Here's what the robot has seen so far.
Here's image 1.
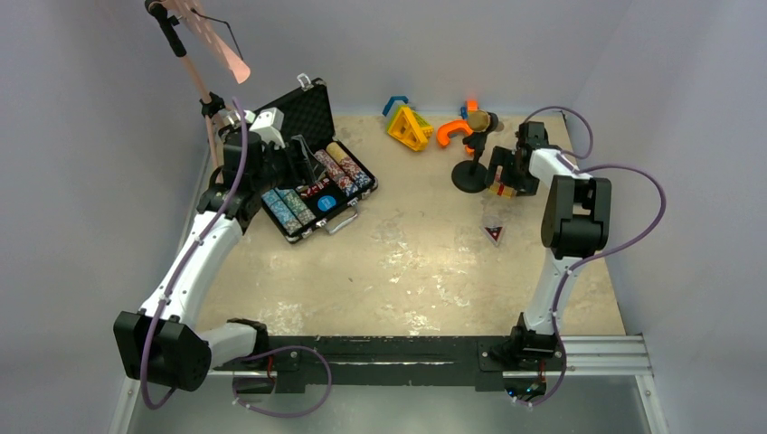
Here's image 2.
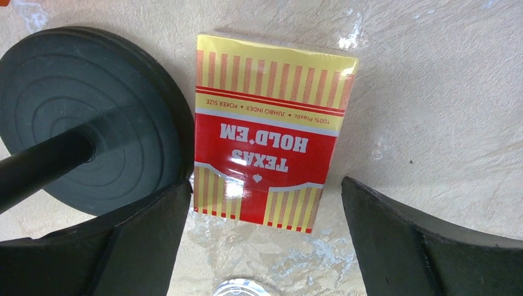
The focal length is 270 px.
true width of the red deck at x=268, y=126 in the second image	6 cm
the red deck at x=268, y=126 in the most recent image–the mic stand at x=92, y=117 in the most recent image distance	9 cm
